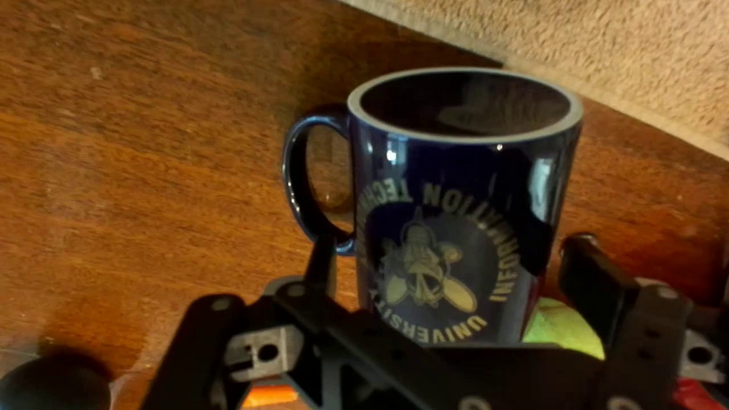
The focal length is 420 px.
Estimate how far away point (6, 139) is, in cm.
19.6
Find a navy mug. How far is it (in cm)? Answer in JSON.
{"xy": [462, 132], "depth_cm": 12.4}
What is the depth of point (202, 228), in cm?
22.6
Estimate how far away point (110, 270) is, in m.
0.241
